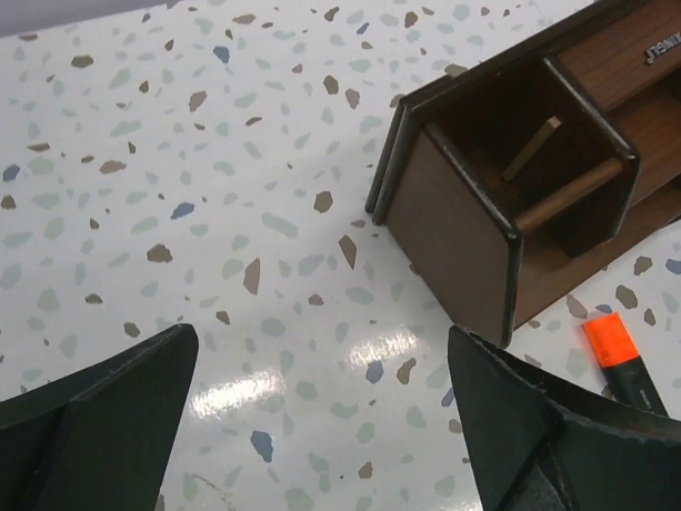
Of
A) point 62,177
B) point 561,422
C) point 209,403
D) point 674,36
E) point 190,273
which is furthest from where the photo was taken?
point 62,177

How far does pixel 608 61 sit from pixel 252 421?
30.0cm

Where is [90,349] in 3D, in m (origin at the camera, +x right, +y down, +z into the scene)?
(-0.176, 0.066, 0.303)

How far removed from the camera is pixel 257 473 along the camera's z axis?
278 millimetres

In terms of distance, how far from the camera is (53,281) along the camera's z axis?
0.32 meters

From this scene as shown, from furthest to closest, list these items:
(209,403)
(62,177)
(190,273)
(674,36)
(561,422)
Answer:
1. (62,177)
2. (190,273)
3. (209,403)
4. (674,36)
5. (561,422)

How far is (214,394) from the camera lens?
11.58 inches

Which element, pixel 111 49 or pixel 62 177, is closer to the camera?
pixel 62 177

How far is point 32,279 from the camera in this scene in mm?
320

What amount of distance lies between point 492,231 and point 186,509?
0.827 ft

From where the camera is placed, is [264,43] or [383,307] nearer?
[383,307]

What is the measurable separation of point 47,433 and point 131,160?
324mm

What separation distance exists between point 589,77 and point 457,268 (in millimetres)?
122

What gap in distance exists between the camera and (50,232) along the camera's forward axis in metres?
0.33

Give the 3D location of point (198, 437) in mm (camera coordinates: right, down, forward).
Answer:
(-95, 121, 285)

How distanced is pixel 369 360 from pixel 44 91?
0.36 meters

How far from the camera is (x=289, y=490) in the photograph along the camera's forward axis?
27.5cm

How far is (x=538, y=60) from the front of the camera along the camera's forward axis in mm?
222

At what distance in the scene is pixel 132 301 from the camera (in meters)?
0.32

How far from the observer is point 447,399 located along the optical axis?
294 mm

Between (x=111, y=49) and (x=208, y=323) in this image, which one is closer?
(x=208, y=323)

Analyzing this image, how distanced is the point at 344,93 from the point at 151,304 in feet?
0.77

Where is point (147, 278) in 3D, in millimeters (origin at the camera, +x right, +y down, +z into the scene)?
(-143, 17, 321)
